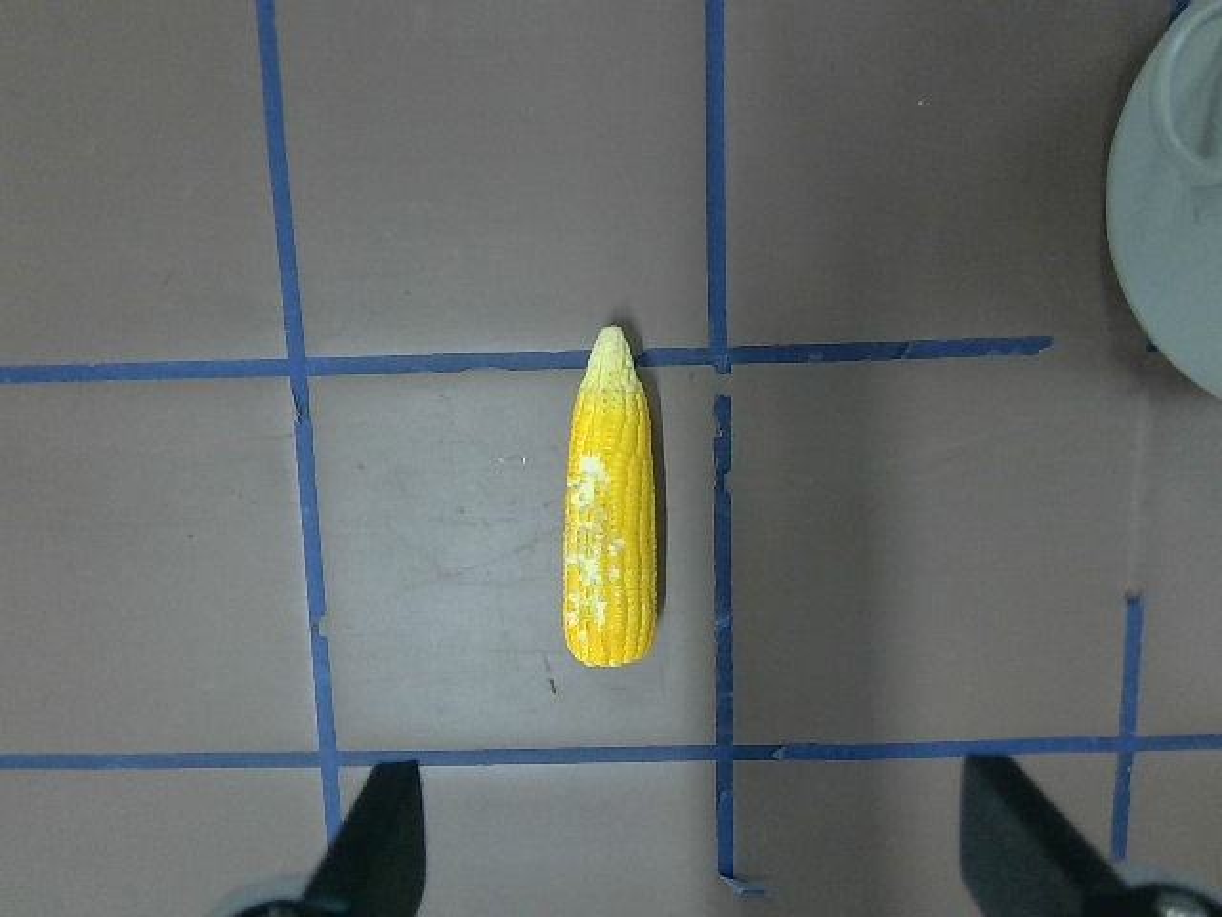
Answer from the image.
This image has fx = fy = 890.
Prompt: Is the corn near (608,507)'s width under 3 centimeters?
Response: No.

